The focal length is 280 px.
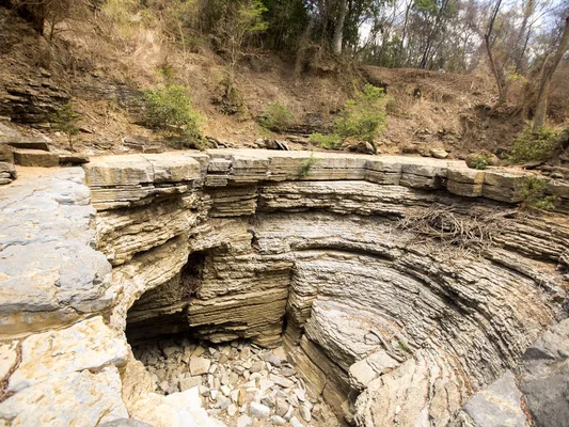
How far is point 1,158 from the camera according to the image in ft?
11.3

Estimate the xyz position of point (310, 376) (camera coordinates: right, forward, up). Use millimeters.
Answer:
(542, 5695, -3358)

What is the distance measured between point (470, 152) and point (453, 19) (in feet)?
35.3

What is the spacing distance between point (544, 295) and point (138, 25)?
11.6 metres

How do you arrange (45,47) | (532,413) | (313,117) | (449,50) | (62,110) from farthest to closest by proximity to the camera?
(449,50), (313,117), (45,47), (62,110), (532,413)

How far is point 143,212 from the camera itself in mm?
4008

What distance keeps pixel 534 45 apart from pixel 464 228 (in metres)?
14.2

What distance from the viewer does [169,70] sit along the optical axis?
27.2 feet

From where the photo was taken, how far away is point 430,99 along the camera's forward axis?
11.5 m

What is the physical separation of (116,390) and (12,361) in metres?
0.44

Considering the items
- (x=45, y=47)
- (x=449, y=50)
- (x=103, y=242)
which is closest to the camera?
(x=103, y=242)

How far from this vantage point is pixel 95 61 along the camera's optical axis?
7048 mm

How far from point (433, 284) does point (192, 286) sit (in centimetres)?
472

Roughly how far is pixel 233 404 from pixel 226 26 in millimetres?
10692

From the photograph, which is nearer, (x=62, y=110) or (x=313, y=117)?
(x=62, y=110)

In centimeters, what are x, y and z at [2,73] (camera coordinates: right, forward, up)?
(-518, 530, 259)

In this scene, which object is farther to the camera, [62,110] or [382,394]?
[62,110]

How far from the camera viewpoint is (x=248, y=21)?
8.83 m

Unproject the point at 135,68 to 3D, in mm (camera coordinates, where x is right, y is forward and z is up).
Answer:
(-4073, 7734, 3962)

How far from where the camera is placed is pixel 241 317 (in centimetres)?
628

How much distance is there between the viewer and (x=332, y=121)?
33.7ft

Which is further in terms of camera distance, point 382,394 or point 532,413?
point 382,394

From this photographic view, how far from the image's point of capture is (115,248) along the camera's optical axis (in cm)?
361
